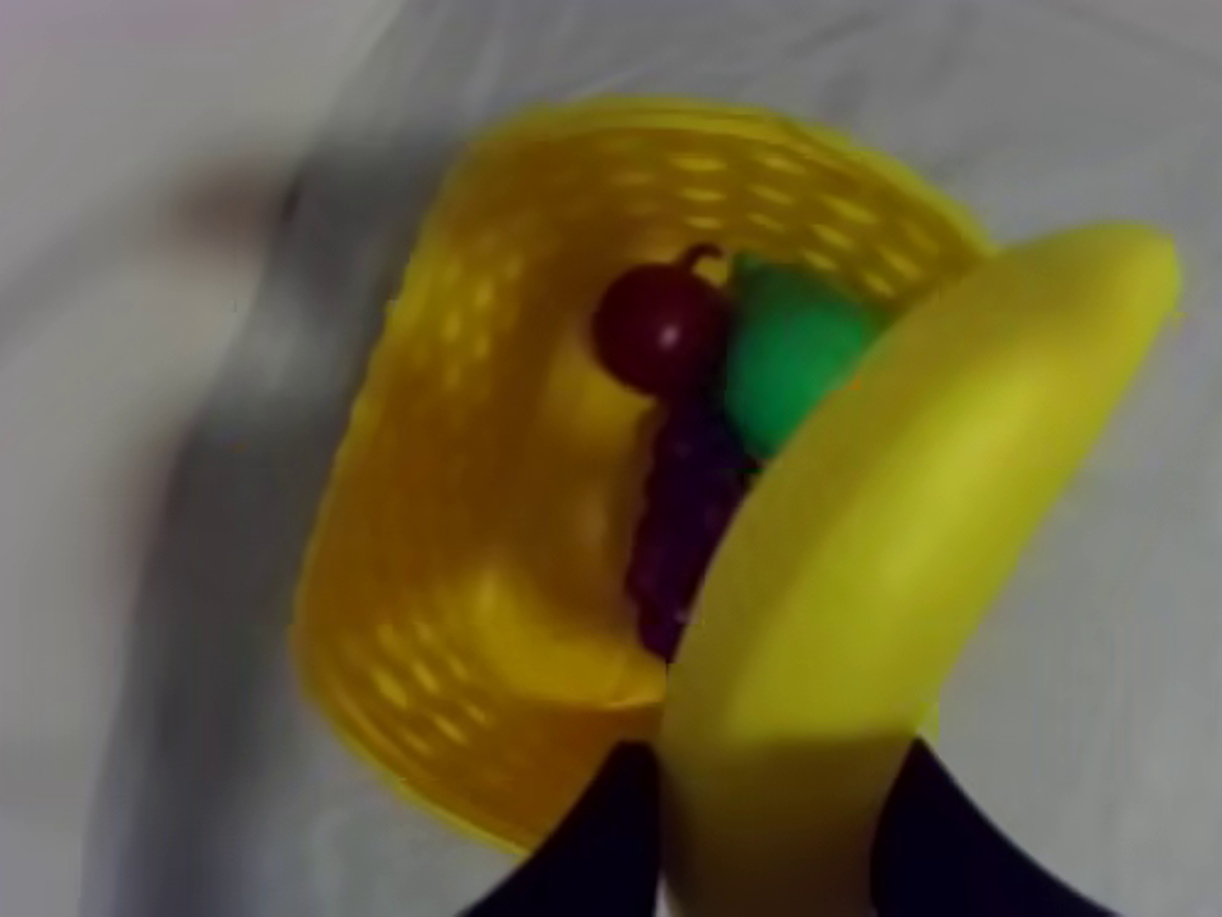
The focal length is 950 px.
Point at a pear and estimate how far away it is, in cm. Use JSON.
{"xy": [796, 357], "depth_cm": 30.6}
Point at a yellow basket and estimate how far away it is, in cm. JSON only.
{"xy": [423, 588], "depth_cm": 30.8}
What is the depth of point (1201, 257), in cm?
38.3
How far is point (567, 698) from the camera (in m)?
0.329
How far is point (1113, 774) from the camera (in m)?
0.375
